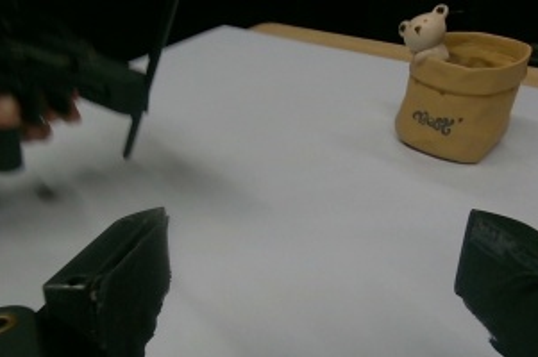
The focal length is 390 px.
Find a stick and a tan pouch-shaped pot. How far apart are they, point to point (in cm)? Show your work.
Stick: pixel (151, 72), depth ≈ 22.7 cm
Tan pouch-shaped pot: pixel (462, 95), depth ≈ 26.8 cm
Difference in the image plane ≈ 20.2 cm
Depth difference = 26.8 − 22.7 = 4.1 cm
Straight-line distance = √(difference in the image plane² + depth difference²) = √(20.2² + 4.1²) = 20.6 cm
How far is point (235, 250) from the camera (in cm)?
26.4
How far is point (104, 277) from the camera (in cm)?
6.4
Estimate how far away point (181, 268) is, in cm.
25.9
